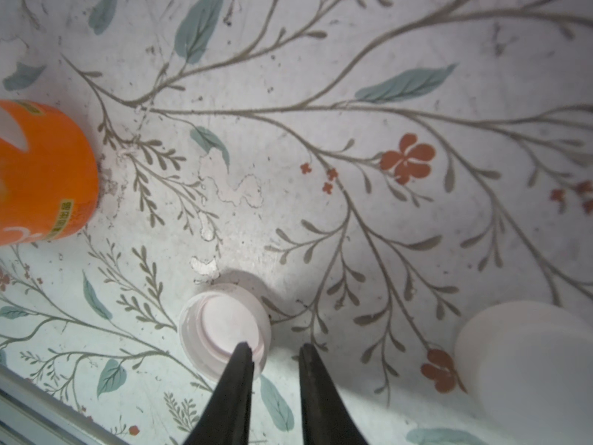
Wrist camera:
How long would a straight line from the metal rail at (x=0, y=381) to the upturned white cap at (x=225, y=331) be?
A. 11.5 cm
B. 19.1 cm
B
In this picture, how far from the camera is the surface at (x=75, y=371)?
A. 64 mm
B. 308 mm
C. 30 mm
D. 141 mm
D
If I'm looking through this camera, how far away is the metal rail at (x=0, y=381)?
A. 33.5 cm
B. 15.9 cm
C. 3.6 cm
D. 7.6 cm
B
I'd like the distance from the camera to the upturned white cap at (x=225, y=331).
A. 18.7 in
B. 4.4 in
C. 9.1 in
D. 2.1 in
B
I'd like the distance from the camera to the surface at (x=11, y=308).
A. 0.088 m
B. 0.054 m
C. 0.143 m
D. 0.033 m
C
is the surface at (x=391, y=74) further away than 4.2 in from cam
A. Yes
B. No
B
